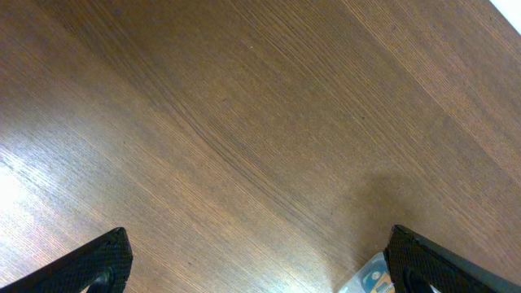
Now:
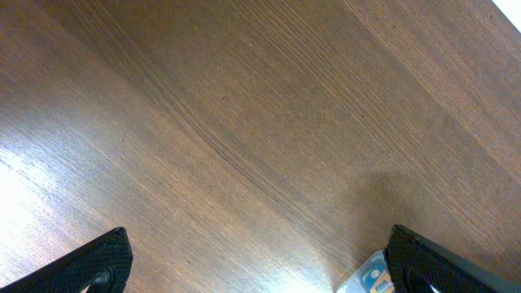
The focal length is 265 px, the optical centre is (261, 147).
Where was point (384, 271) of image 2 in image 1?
[385, 273]
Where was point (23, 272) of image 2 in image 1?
[23, 273]
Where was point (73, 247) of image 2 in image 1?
[73, 248]
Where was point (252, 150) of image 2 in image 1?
[253, 151]
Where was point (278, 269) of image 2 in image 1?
[279, 271]
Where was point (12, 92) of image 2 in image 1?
[14, 93]
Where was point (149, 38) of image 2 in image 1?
[150, 40]
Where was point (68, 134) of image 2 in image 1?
[70, 136]
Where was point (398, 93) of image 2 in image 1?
[398, 94]
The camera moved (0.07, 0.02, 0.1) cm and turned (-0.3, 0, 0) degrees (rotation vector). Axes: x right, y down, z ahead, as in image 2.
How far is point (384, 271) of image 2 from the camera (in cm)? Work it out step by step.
Same point in image 1: (385, 273)
Lens distortion: small
With the camera's turn undone = (385, 273) rotated by (0.3, 0, 0) degrees = (385, 271)
Parallax in x = 385 - 384 = 1 px, too small to triangulate
Estimated depth ≈ 37.6 cm
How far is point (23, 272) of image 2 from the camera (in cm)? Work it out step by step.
Same point in image 1: (23, 273)
Lens distortion: small
With the camera's turn undone = (23, 273) rotated by (0.3, 0, 0) degrees = (24, 271)
Parallax in x = 24 - 23 = 1 px, too small to triangulate
Estimated depth ≈ 38.0 cm
